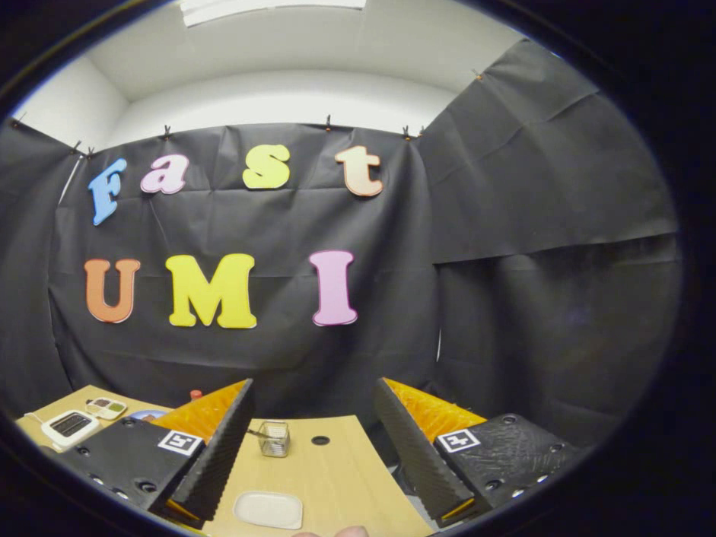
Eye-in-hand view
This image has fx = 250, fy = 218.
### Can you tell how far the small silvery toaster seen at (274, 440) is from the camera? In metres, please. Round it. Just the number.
0.46

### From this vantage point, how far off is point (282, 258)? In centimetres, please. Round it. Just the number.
86

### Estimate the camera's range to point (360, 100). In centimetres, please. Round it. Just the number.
104

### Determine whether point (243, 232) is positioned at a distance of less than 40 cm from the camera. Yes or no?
No.

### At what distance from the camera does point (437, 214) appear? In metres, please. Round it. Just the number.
0.93

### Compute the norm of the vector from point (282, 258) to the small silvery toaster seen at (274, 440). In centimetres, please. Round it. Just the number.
69

